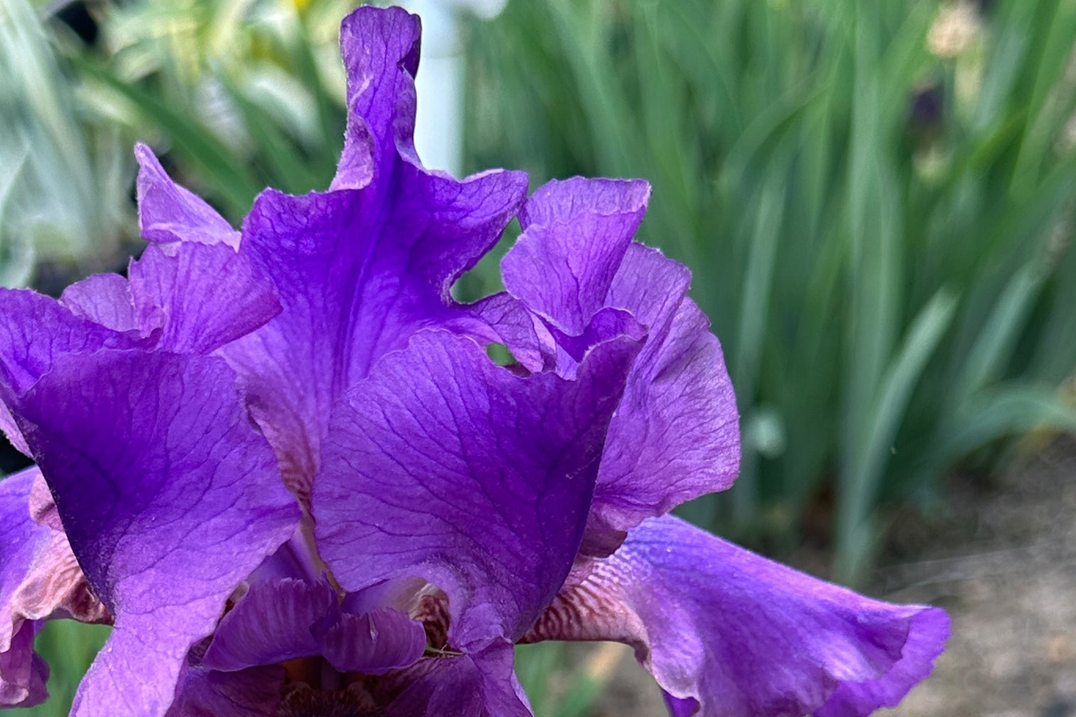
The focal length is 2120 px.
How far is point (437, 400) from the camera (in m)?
0.249
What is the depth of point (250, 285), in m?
0.253
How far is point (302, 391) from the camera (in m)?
0.272
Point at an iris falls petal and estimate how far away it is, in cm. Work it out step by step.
Pixel: (747, 632)
Endpoints: (562, 591), (924, 673)
Apparent span = √((924 - 562)² + (673 - 591)²) = 371 px
Real span ≈ 5.0 cm
Depth = focal length · real span / apparent span = 2120 · 5.0 / 371 = 28.6 cm
